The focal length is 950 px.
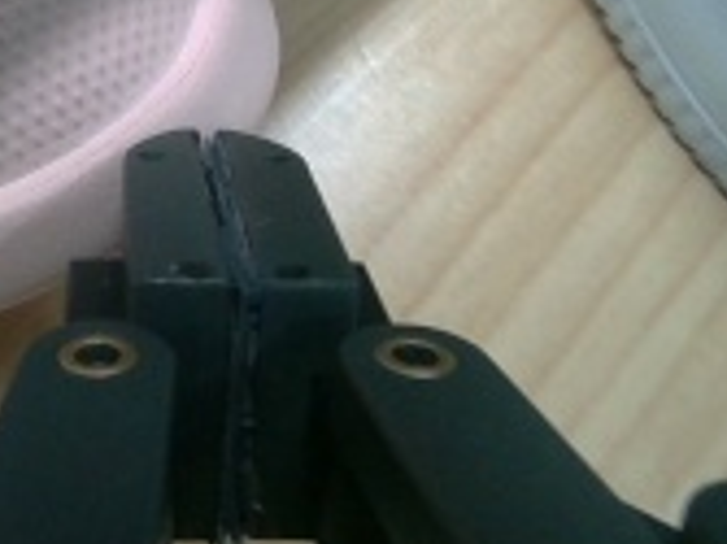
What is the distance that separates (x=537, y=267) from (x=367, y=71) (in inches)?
1.59

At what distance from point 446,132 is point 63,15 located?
0.070 metres

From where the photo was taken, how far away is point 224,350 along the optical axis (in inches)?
3.18

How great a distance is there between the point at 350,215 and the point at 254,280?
6.7 cm

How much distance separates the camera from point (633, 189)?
161 mm

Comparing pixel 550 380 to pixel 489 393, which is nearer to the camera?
pixel 489 393

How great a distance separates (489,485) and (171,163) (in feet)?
0.149

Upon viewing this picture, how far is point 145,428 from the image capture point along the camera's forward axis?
67 millimetres

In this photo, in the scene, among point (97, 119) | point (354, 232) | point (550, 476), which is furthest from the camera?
point (354, 232)

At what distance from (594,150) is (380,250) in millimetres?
40

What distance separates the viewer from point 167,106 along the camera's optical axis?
0.096 meters

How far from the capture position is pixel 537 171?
0.157m

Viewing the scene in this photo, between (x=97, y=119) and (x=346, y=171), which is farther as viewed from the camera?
(x=346, y=171)

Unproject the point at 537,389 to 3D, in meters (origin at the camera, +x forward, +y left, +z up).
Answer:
(0.145, -0.024, -0.017)

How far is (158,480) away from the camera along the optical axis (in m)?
0.062

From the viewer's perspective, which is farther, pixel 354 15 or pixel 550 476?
pixel 354 15

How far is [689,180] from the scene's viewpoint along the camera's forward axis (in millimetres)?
164

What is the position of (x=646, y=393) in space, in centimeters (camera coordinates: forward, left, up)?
(14.9, -3.9, -1.7)

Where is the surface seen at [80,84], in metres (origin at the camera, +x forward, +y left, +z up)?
(0.095, 0.029, 0.020)

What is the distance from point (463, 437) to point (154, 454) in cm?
2.2

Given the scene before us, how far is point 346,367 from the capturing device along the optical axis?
0.254 feet

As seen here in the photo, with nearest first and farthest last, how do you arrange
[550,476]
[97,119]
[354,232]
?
[550,476], [97,119], [354,232]

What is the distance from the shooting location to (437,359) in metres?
0.081
